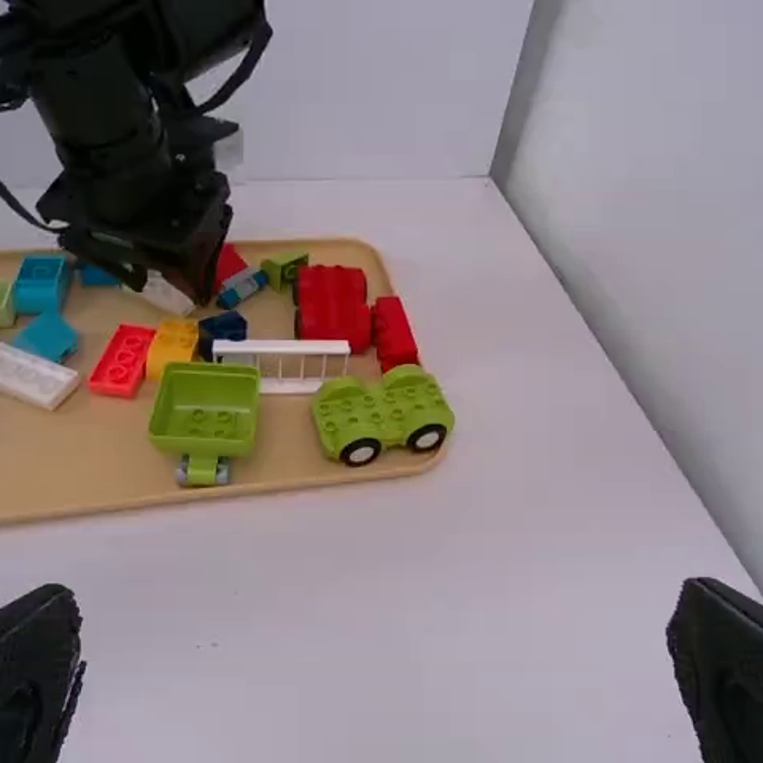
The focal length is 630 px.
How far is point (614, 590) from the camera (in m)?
0.39
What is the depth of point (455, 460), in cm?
44.9
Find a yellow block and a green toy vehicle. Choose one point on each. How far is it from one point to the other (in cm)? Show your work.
Yellow block: at (174, 345), depth ≈ 45.7 cm
Green toy vehicle: at (361, 420), depth ≈ 43.0 cm
Difference across the image ≈ 14.8 cm
Depth difference = 45.7 - 43.0 = 2.7 cm
Distance = √(difference across the image² + depth difference²) = √(14.8² + 2.7²) = 15.0 cm
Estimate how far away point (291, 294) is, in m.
0.55
